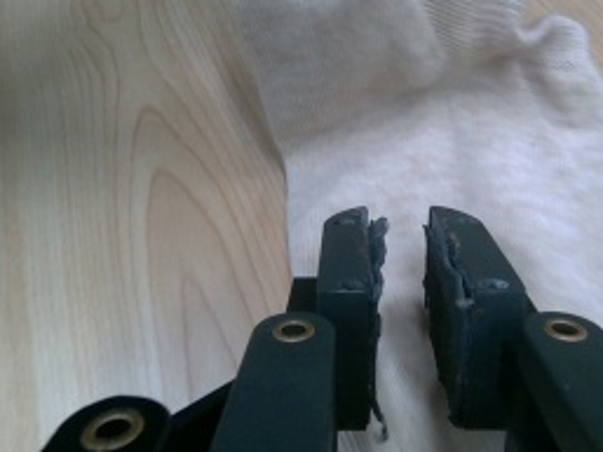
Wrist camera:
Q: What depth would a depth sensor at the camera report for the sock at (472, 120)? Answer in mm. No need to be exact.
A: 136
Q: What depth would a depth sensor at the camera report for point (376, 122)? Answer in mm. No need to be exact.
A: 145
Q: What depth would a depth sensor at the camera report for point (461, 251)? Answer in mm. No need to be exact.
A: 79
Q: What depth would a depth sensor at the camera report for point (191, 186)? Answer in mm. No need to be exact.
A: 155
